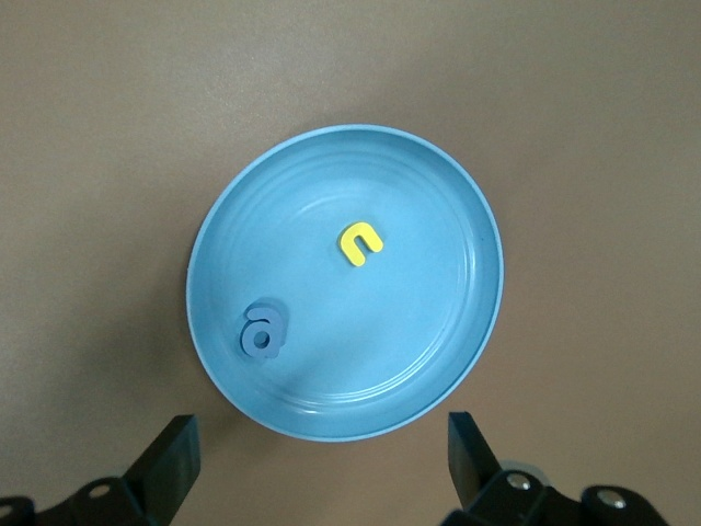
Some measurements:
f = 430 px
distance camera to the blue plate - 29.1 cm
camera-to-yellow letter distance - 25.8 cm
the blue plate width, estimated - 19.3 cm
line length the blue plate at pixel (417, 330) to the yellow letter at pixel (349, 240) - 8.3 cm
